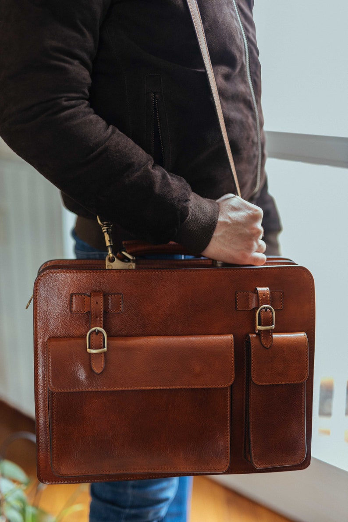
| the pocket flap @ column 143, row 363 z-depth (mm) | 1060 |
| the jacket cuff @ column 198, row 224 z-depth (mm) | 1047 |
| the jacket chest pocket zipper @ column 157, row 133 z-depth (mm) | 1049 |
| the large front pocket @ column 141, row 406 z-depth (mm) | 1076 |
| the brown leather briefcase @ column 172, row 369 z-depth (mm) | 1066 |
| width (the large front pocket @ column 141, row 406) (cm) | 27 |
